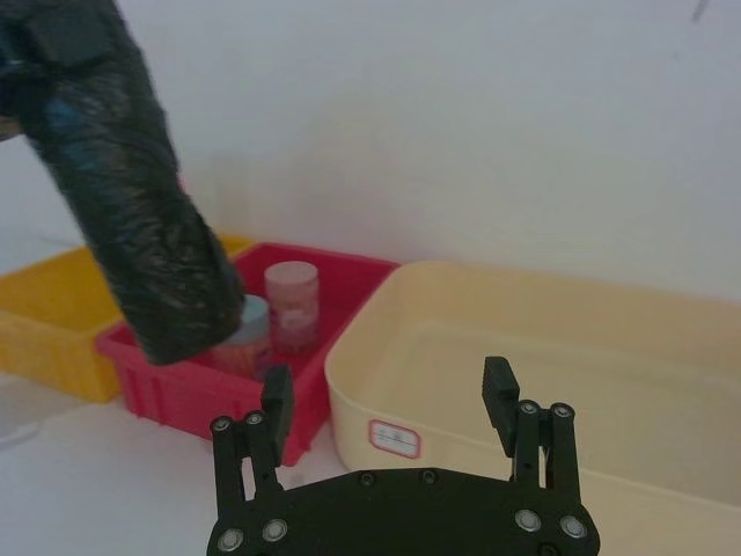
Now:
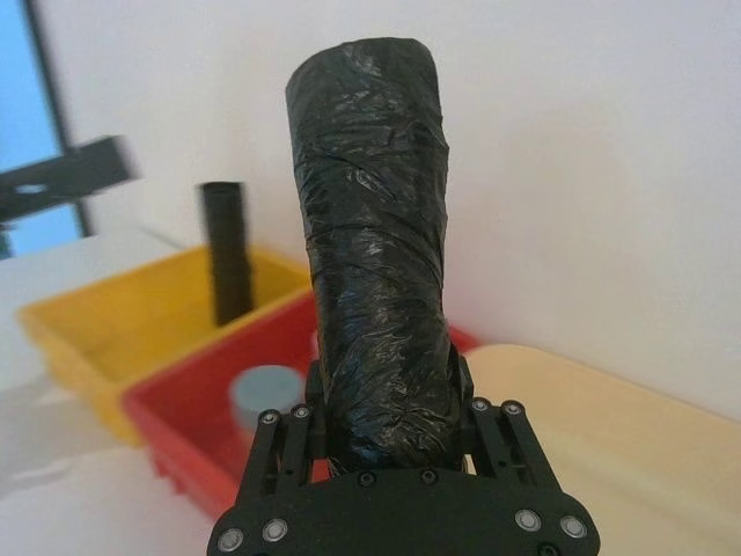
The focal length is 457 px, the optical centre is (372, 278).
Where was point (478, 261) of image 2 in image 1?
[389, 199]
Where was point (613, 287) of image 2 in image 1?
[494, 198]
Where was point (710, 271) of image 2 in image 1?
[556, 171]
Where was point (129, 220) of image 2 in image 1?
[18, 234]
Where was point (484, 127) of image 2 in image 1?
[380, 86]
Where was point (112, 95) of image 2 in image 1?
out of view
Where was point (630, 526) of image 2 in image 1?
[536, 372]
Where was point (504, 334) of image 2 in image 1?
[418, 257]
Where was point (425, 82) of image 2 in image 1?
moved
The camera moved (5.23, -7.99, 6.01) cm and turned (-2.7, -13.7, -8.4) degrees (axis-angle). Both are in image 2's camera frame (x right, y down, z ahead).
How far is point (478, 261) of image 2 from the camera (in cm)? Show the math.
Match in image 1: (389, 199)
Lens distortion: small
Corrected for the turn = (389, 199) rotated by (2.7, 13.7, 8.4) degrees = (516, 185)
Disparity in y = 185 - 261 = -76 px
Pixels from centre = 185 - 278 = -93 px
Depth = (focal length * move down - pixels from centre * move ahead) / disparity = (457 * (-7.99) - (-93) * 6.01) / (-76) = (-3651.43 - (-558.93)) / (-76) = -3092.5 / (-76) = 40.7 cm
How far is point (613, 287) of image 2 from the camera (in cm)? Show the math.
Match in image 1: (494, 198)
Lens distortion: small
Corrected for the turn = (494, 198) rotated by (2.7, 13.7, 8.4) degrees = (637, 196)
Disparity in y = 196 - 287 = -91 px
Pixels from centre = 196 - 278 = -82 px
Depth = (focal length * move down - pixels from centre * move ahead) / disparity = (457 * (-7.99) - (-82) * 6.01) / (-91) = (-3651.43 - (-492.82)) / (-91) = -3158.61 / (-91) = 34.7 cm
